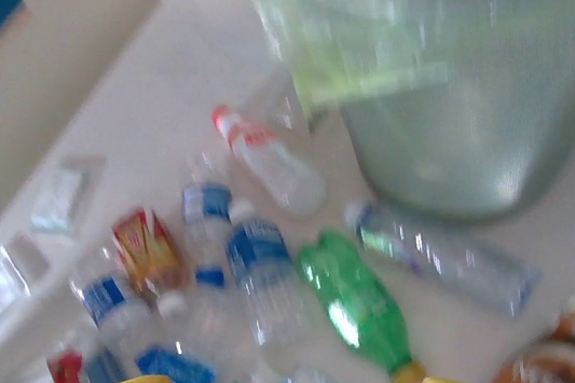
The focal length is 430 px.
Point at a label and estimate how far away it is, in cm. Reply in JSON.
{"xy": [255, 243], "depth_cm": 41.7}
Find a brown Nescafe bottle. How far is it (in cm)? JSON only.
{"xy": [545, 375], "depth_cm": 31.1}
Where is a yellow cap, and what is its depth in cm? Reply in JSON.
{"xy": [408, 375], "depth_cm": 35.8}
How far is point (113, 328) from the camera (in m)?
0.445
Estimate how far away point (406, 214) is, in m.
0.404
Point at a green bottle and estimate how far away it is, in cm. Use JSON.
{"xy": [368, 318], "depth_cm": 36.2}
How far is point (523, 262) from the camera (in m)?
0.399
